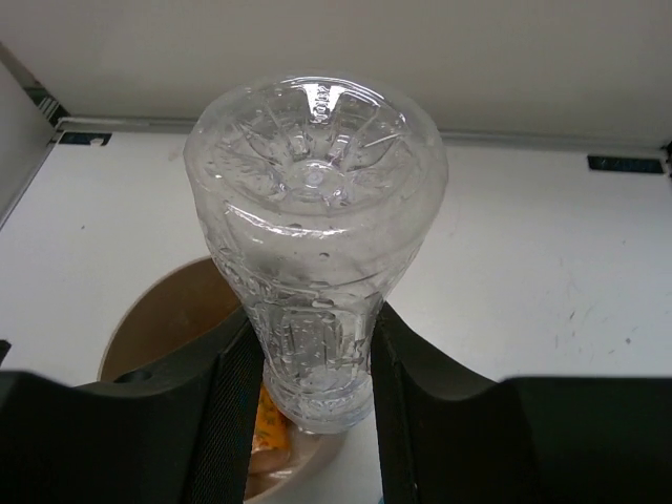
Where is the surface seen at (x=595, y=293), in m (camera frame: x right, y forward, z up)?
(0.350, 0.549, -0.047)

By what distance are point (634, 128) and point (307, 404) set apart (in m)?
0.754

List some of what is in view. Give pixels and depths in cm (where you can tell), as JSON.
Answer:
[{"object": "bottle", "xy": [316, 242]}, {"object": "bin", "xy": [169, 327], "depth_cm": 37.9}]

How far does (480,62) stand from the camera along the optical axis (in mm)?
604

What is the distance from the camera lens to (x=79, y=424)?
1.78 inches

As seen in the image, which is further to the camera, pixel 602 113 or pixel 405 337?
pixel 602 113

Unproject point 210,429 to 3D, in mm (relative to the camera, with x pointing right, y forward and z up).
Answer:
(-25, 80, -34)

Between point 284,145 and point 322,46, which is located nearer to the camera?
point 284,145

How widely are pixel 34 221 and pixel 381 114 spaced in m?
0.811

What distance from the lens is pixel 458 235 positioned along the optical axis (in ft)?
2.018

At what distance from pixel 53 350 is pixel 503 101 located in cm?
78.7

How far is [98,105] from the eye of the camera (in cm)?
82.8

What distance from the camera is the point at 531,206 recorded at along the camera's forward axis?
2.057ft

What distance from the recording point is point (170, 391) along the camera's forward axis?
0.064m

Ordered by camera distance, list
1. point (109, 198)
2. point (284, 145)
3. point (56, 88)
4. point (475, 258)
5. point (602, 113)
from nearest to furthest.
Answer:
point (284, 145)
point (475, 258)
point (602, 113)
point (109, 198)
point (56, 88)

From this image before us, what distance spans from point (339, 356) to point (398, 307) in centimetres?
45.0

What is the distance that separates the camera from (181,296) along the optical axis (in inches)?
14.58

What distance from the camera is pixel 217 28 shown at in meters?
0.630
